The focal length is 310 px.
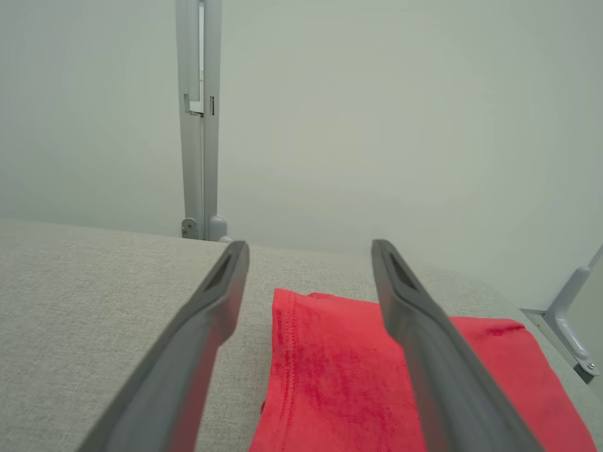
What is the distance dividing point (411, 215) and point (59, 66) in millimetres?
779

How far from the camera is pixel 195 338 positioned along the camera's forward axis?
0.07 metres

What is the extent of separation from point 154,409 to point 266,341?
226 millimetres

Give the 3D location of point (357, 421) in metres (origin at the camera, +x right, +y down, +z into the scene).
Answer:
(0.032, 0.111, 0.177)

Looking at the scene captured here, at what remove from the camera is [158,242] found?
0.39 m

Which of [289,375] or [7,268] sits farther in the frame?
[7,268]

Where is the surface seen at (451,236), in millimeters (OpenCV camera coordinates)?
(363, 26, 756)

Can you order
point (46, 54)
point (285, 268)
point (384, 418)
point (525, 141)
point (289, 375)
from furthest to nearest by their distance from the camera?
point (525, 141) > point (46, 54) > point (285, 268) > point (289, 375) > point (384, 418)

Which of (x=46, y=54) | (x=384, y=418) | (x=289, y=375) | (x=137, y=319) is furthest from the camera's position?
(x=46, y=54)

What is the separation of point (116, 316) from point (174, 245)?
137 millimetres

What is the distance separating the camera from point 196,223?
720mm

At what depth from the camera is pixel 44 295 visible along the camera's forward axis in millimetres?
275

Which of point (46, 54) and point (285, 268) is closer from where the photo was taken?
point (285, 268)

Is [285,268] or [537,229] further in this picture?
[537,229]

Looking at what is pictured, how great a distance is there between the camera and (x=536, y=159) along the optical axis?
0.67m

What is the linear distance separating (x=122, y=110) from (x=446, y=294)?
65.3cm

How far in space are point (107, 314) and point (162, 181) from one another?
1.492ft

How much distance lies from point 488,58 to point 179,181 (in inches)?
26.01

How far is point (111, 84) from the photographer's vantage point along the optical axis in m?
0.57

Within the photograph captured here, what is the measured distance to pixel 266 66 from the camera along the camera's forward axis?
0.58 metres

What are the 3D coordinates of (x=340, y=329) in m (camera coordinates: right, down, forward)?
(0.027, 0.071, 0.216)

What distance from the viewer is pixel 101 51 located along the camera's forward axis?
55.0cm

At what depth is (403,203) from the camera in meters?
0.71
